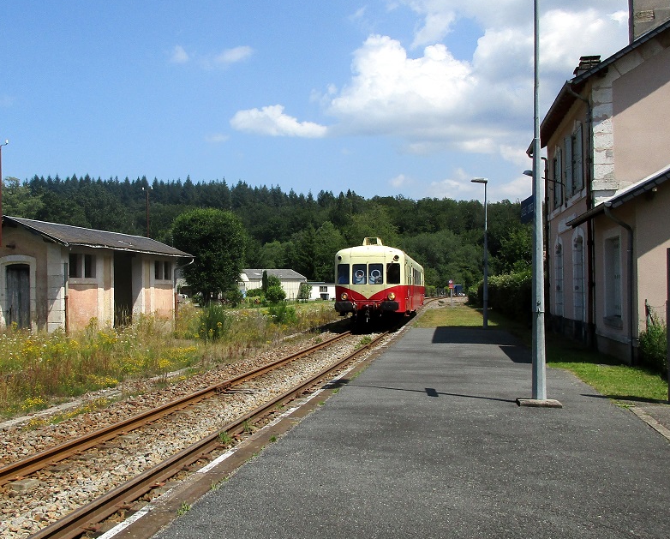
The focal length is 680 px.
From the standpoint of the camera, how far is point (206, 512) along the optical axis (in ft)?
16.8

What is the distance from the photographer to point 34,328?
19.8 metres

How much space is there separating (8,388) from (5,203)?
7096 cm

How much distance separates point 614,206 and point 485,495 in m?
9.28

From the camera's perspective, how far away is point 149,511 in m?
5.30

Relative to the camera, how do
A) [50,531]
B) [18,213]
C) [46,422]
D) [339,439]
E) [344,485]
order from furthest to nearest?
[18,213], [46,422], [339,439], [344,485], [50,531]

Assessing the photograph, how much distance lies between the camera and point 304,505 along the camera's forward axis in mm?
5264

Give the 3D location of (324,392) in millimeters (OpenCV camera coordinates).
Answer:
(-165, 1930, 10830)

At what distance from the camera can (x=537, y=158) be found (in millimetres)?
9334

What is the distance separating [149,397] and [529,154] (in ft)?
60.9

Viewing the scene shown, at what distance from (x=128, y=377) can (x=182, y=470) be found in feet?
22.9

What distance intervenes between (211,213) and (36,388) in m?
59.1

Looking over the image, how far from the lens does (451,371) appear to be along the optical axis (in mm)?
12985

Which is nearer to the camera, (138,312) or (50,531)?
(50,531)

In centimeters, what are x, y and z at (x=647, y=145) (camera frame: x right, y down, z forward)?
(701, -279, 1511)

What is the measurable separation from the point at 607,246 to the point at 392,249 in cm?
917

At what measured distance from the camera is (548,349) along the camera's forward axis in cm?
1703

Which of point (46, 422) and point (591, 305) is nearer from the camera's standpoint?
point (46, 422)

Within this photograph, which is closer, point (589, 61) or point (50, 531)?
point (50, 531)

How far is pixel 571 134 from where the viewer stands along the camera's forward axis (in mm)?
18165

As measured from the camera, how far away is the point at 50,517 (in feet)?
17.9

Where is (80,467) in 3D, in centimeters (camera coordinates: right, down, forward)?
(-249, 194, 685)

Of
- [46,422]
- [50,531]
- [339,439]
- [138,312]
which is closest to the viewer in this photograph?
[50,531]
